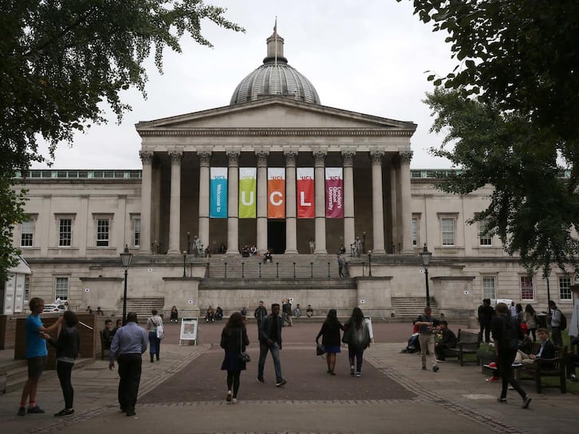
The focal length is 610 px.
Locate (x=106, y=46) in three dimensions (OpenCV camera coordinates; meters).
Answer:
(-4.12, -3.84, 13.62)

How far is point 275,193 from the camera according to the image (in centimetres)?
4980

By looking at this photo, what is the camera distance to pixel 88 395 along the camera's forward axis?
502 inches

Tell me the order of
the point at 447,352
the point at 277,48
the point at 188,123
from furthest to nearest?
1. the point at 277,48
2. the point at 188,123
3. the point at 447,352

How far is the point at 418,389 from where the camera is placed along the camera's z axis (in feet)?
44.3

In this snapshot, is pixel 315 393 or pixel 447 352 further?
pixel 447 352

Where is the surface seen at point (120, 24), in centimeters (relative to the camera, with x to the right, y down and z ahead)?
(-357, -407, 1275)

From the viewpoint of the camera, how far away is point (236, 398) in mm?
11807

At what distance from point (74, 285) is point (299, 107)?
26542 mm

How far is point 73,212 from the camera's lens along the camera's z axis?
5862 cm

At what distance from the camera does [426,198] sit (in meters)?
59.5

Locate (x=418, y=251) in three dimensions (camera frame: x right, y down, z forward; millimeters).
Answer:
(11697, 3161, 55137)

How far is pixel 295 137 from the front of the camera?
171 feet

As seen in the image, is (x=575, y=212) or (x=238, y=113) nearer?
(x=575, y=212)

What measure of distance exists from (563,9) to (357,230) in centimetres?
5254

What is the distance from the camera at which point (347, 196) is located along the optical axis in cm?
5098

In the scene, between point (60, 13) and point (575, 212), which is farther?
point (575, 212)

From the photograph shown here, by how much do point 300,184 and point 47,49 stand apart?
3718cm

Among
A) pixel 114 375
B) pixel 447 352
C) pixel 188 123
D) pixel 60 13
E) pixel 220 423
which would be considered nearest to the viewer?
pixel 220 423

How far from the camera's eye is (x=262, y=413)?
34.2 feet

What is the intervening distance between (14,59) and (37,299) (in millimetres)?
4239

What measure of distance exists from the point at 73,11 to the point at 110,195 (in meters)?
48.2

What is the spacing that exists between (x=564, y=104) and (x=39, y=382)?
1286cm
